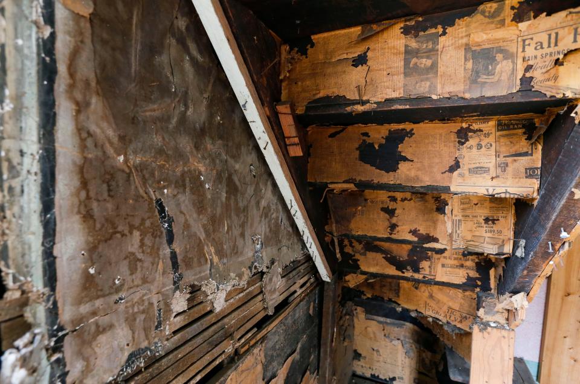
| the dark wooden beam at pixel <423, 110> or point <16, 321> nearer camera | point <16, 321> |
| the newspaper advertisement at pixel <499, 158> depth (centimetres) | 119.4 |
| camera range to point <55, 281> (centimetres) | 65.5 |
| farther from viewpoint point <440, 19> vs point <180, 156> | point <440, 19> |
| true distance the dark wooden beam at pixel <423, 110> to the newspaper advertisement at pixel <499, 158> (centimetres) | 35.4 |
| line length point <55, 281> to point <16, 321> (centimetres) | 8.6 |
